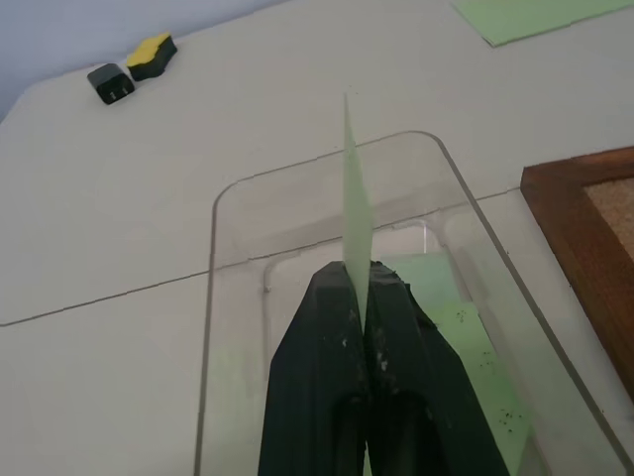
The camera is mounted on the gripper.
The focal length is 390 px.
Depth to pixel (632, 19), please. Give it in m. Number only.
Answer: 0.291
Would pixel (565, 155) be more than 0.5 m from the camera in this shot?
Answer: No
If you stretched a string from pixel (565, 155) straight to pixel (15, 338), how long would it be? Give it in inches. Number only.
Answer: 13.8
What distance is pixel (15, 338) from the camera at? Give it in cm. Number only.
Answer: 24.4
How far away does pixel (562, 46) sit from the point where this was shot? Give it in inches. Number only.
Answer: 11.6
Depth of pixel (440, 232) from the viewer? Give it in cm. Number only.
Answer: 21.0
